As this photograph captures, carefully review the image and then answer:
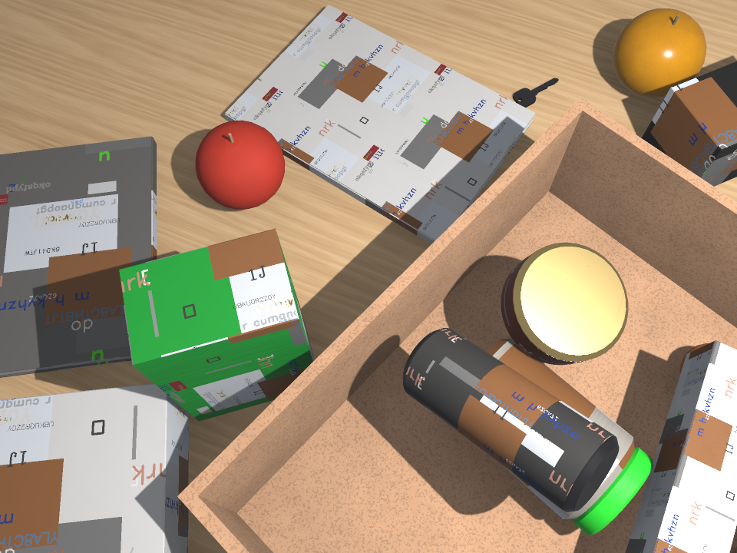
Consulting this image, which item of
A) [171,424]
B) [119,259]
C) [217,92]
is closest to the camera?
[171,424]

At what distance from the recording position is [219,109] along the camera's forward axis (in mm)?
671

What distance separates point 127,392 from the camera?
49.5cm

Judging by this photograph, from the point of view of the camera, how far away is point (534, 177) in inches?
21.26

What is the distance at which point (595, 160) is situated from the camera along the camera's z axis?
54.4 centimetres

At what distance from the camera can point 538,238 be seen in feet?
1.97

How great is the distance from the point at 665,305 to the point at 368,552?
0.32 m

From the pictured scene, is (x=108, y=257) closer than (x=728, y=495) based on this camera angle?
No

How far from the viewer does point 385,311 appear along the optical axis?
1.504 ft

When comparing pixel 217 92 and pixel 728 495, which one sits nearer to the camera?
pixel 728 495

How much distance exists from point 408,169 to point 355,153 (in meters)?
0.05

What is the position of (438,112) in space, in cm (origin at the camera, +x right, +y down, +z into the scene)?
(6.7, -15.6, 64.9)

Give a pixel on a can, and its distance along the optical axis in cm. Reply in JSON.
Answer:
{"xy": [564, 304], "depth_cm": 47.2}

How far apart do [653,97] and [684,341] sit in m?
0.24

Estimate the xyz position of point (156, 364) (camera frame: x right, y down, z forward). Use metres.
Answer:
(-0.128, 0.053, 0.412)

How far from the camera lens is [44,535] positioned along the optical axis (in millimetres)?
456

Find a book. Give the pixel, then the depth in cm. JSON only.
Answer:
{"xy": [72, 251], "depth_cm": 59.7}

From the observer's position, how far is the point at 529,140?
648 millimetres

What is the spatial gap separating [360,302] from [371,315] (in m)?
0.13
